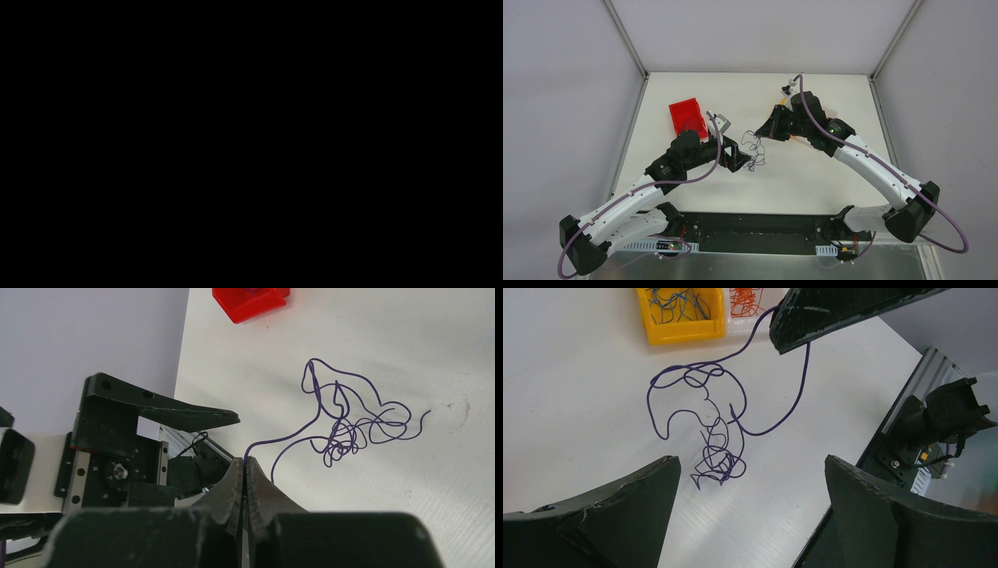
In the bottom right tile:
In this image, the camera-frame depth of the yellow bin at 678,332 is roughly 38 cm.
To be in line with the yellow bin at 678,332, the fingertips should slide 12 cm to the left.
